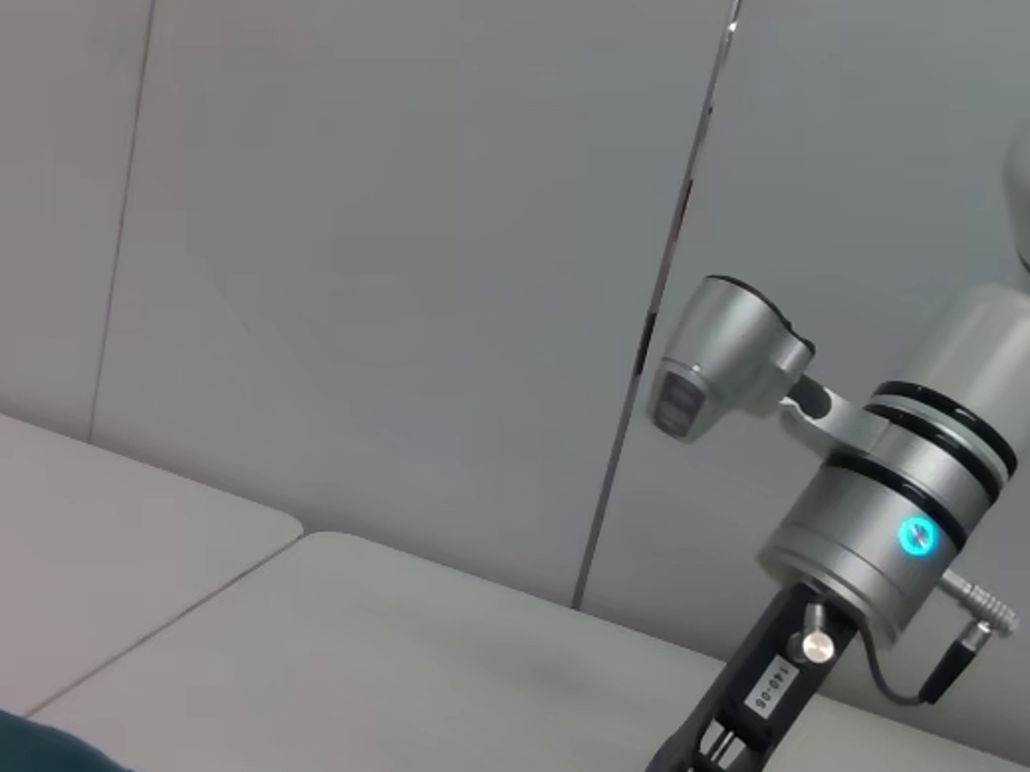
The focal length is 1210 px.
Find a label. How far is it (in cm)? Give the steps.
Pixel: (780, 675)
Edges: (755, 710), (789, 661)
Size in pixels = √((789 - 755)² + (710 - 661)²) = 60 px
Actual size ≈ 2.2 cm
Distance from the camera = focal length · actual size / size in pixels = 1210 · 2.2 / 60 = 44.4 cm
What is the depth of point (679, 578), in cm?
80.3
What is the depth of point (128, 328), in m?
0.892
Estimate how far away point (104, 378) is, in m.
0.906
